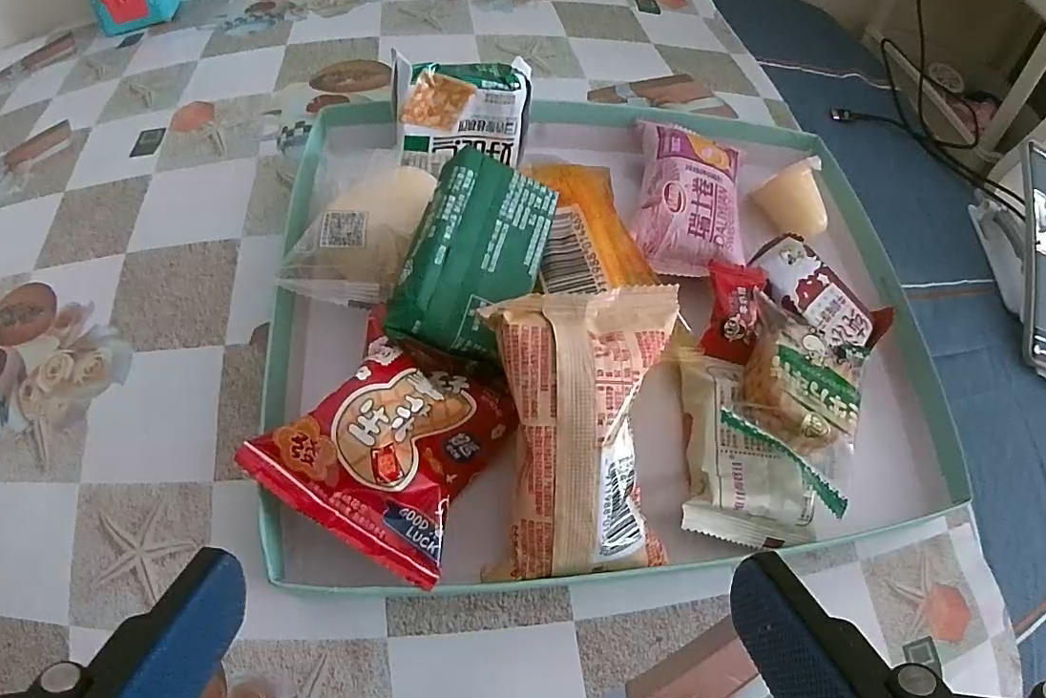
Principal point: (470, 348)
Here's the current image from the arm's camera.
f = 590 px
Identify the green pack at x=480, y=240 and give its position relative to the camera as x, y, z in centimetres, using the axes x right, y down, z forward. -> -0.1, -4.8, 19.6
